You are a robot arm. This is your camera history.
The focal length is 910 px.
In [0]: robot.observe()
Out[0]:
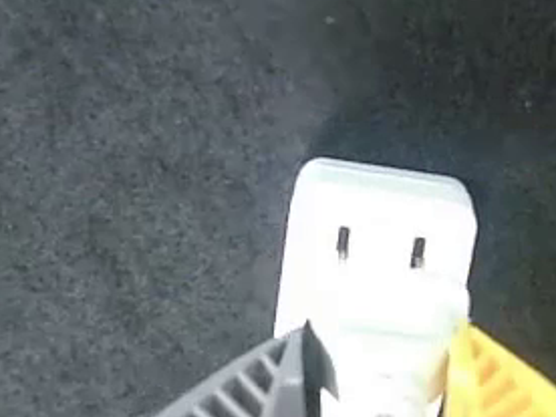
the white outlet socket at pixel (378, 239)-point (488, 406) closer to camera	point (488, 406)
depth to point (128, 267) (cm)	16.8
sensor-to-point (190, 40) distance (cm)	15.4
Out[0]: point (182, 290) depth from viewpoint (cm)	16.8
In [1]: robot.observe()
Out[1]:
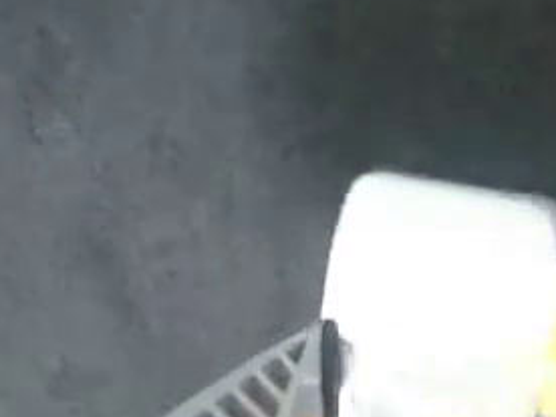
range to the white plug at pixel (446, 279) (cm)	10.5
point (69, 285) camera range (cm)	13.5
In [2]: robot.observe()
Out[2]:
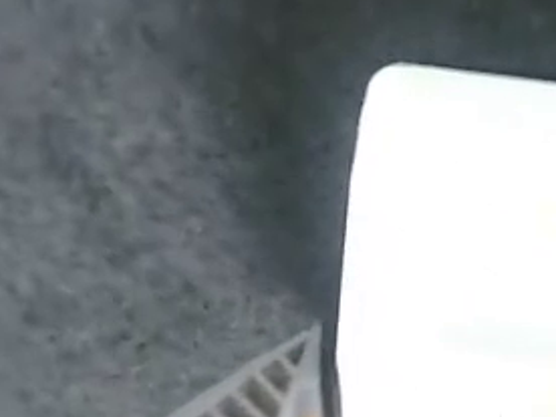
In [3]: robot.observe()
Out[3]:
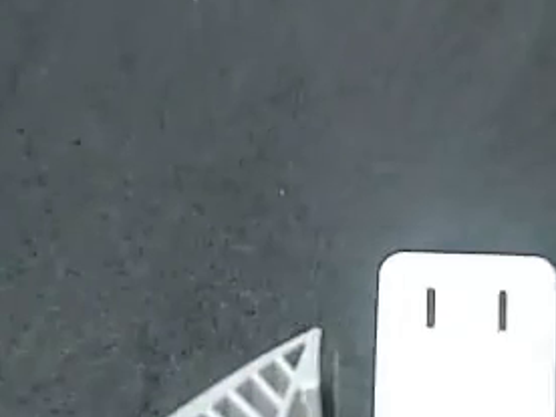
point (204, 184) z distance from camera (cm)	17.2
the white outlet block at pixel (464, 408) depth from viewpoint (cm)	13.7
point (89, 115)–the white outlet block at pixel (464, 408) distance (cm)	8.9
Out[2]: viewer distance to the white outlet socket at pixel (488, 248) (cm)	9.7
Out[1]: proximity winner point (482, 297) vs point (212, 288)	point (482, 297)
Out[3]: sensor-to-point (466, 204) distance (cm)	16.4
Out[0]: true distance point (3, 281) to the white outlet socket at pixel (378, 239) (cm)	7.3
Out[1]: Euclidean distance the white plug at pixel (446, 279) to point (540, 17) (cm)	3.4
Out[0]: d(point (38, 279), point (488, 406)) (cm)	9.0
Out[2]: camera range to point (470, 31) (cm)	9.7
